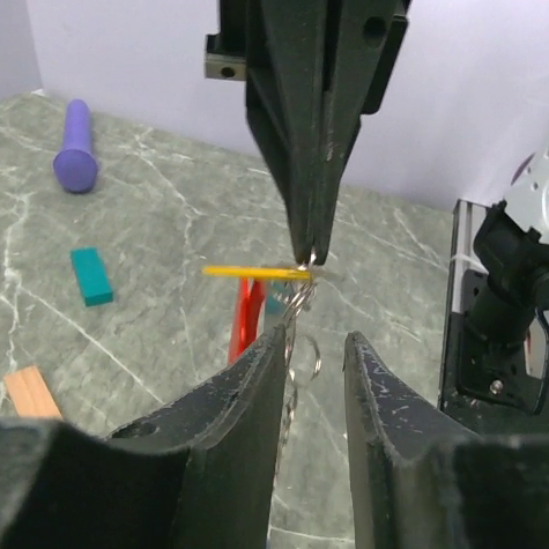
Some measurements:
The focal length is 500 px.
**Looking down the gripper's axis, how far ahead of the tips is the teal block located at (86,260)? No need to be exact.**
10 in

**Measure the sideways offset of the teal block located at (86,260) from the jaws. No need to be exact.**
left by 10 in

